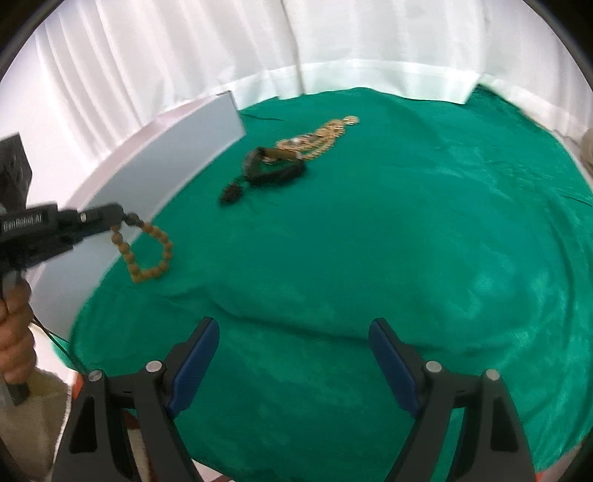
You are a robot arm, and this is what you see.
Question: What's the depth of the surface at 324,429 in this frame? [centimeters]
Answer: Close to 10.6cm.

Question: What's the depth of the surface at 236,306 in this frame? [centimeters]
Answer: Close to 17.2cm.

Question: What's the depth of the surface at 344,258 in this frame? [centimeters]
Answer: Close to 17.6cm.

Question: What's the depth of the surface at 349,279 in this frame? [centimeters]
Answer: Close to 16.4cm.

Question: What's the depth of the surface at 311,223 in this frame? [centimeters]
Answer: Close to 20.8cm.

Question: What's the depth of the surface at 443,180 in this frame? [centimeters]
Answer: Close to 20.0cm.

